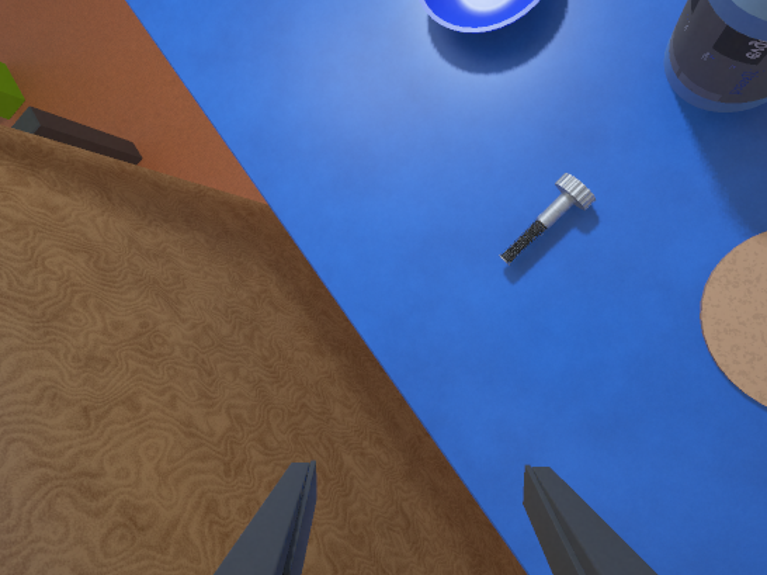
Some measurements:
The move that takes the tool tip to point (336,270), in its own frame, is 43 mm left, 9 mm up and 236 mm forward.
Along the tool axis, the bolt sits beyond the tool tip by 181 mm.
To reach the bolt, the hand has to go right.
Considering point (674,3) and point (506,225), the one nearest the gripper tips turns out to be point (506,225).
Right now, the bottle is 220 mm from the gripper tips.
